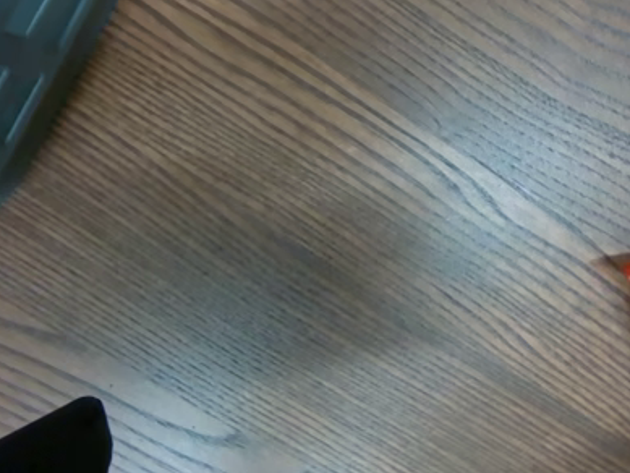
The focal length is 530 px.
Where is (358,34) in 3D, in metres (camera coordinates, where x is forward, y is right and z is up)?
(0.220, 0.019, 0.085)

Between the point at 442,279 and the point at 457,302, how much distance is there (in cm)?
1.3

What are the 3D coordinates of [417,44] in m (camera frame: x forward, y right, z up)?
(0.219, 0.043, 0.081)

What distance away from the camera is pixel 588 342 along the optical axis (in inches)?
9.09

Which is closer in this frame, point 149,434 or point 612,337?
point 612,337

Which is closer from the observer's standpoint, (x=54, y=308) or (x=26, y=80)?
(x=26, y=80)

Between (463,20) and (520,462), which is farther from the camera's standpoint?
(520,462)

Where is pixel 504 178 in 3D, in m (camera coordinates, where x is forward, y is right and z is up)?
(0.224, 0.084, 0.025)

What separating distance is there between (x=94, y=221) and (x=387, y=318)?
13.4cm

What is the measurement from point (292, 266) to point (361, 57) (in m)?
0.095

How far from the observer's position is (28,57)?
200mm

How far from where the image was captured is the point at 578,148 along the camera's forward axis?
22.0cm

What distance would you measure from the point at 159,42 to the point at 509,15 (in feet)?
0.482

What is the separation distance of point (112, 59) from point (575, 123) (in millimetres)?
199

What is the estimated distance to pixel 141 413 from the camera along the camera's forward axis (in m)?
0.250

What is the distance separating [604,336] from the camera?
0.755ft

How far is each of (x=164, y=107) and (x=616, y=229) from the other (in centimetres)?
20.5

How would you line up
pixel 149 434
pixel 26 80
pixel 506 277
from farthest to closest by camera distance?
pixel 149 434, pixel 506 277, pixel 26 80

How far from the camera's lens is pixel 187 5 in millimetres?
224

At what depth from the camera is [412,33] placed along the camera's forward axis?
0.219 metres

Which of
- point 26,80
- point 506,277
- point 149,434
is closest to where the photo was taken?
point 26,80

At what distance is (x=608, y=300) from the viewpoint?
228 mm

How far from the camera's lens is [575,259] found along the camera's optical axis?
22.6cm
